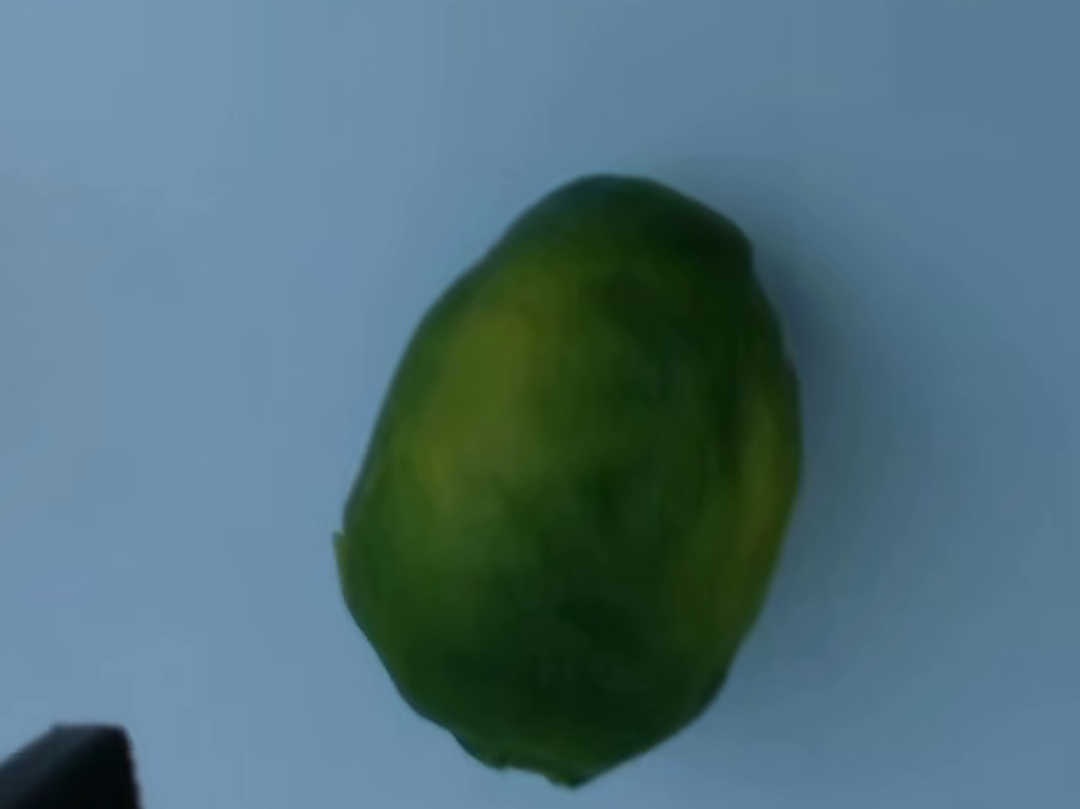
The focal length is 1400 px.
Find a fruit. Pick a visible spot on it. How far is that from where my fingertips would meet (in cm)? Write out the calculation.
Where the fingertips would meet: at (700, 788), depth ≈ 12.0 cm
Fruit: at (571, 499), depth ≈ 17.7 cm
Forward = object depth − fingertip depth = 17.7 − 12.0 = 5.7 cm
Right of the fingertips ≈ -1.4 cm
Down from the fingertips ≈ -2.2 cm
Distance = √(forward² + right² + down²) = √(5.7² + (-1.4)² + (-2.2)²) = 6.3 cm
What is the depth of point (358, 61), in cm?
23.2
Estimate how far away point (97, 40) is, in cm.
23.3
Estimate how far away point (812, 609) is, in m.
0.236
